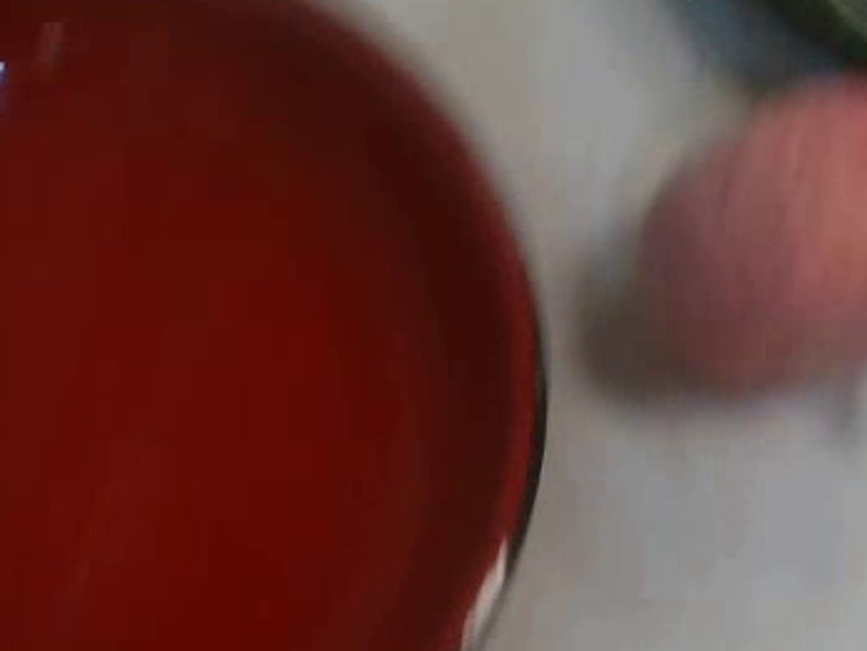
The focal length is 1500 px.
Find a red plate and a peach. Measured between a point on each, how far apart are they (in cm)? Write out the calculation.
Red plate: pixel (48, 406), depth: about 38.8 cm
Peach: pixel (788, 232), depth: about 34.8 cm
Gap across the image: about 18.4 cm
Depth gap = 38.8 - 34.8 = 4.0 cm
Distance = sqrt(gap across the image^2 + depth gap^2) = sqrt(18.4^2 + 4.0^2) = 18.8 cm
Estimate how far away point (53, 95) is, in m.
0.410
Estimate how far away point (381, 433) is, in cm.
38.5
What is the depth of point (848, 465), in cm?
39.4
